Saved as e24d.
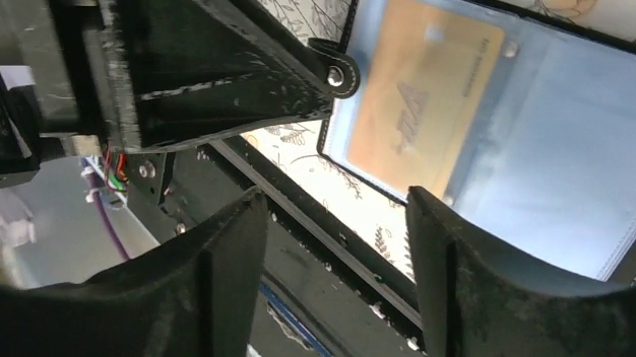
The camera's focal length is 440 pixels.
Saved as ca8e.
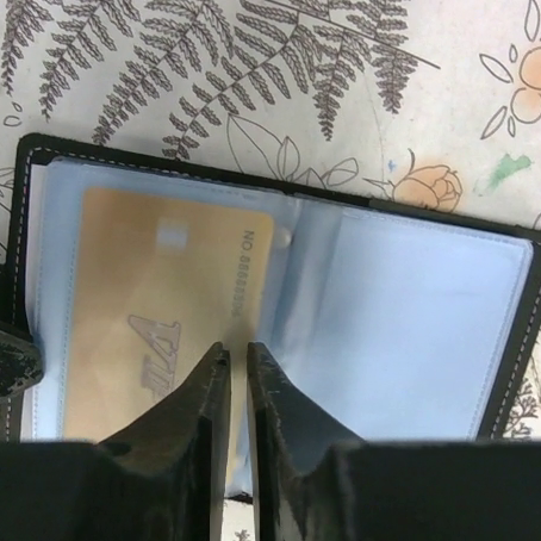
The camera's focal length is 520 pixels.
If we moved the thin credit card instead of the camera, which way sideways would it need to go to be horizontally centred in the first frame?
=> Left
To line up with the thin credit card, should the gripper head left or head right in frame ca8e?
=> Left
